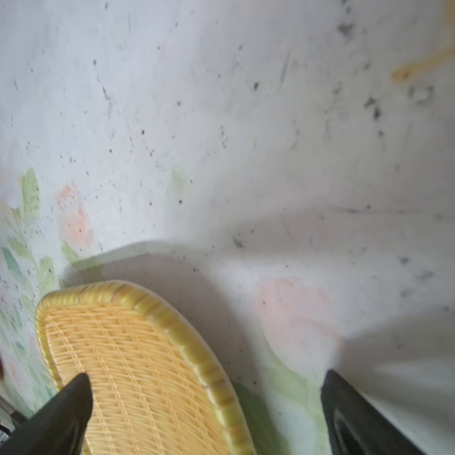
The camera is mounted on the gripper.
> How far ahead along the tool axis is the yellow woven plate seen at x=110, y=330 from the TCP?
55 millimetres
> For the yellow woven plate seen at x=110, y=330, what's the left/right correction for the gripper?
61 millimetres left
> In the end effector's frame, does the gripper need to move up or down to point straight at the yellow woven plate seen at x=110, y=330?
down
